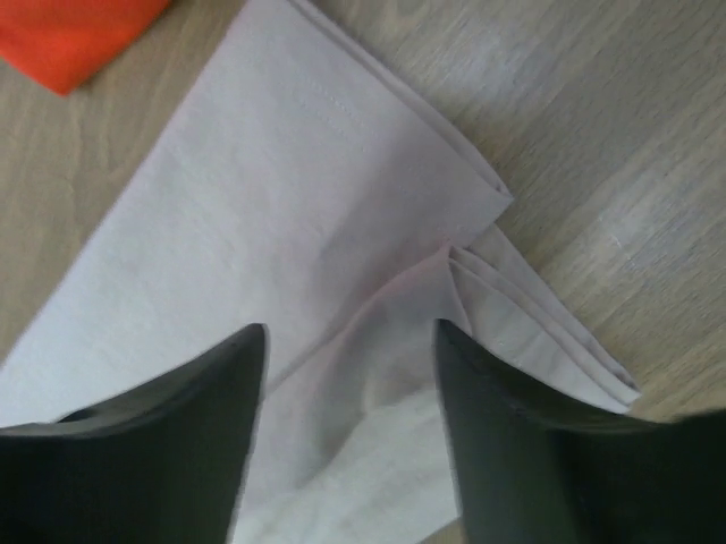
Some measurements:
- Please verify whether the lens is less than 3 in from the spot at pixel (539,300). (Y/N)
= N
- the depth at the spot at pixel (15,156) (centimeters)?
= 19.2
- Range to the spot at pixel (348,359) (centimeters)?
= 18.8
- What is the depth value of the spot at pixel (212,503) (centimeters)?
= 9.9
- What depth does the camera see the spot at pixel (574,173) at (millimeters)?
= 150
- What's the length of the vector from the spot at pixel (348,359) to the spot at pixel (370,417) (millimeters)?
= 28
